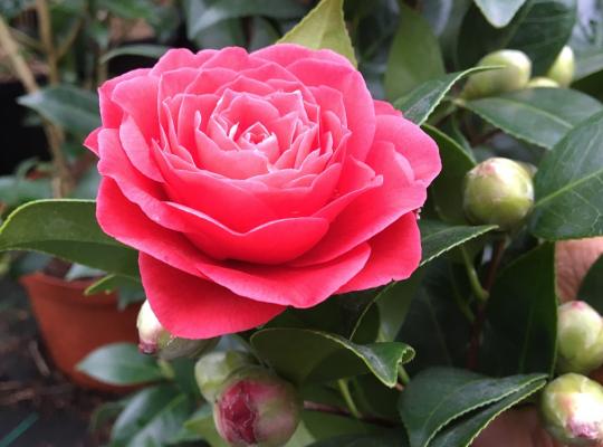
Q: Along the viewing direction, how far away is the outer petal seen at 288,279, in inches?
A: Close to 12.4 in.
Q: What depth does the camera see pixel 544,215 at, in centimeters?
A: 37.8 cm.
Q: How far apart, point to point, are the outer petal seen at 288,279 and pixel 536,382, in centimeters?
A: It's about 9.1 cm.
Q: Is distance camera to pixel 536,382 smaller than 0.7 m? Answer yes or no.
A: yes
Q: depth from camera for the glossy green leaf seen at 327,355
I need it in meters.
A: Estimated at 0.349 m.
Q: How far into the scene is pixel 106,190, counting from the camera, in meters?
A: Around 0.314 m.
